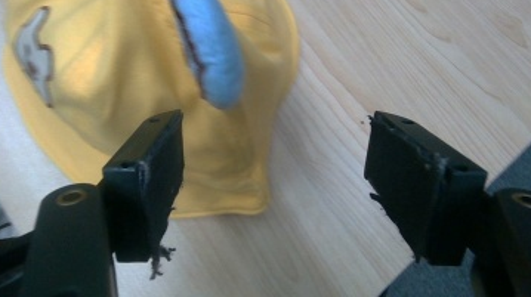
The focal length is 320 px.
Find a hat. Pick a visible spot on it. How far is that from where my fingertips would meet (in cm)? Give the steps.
Where the fingertips would meet: pixel (269, 138), depth: about 11.2 cm
Hat: pixel (101, 14), depth: about 12.6 cm
Forward = object depth - fingertip depth = 12.6 - 11.2 = 1.4 cm
Right of the fingertips: about -6.5 cm
Down from the fingertips: about -4.8 cm
Straight-line distance = sqrt(forward^2 + right^2 + down^2) = sqrt(1.4^2 + (-6.5)^2 + (-4.8)^2) = 8.2 cm
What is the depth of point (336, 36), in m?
0.27
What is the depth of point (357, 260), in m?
0.22
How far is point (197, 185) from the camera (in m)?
0.19
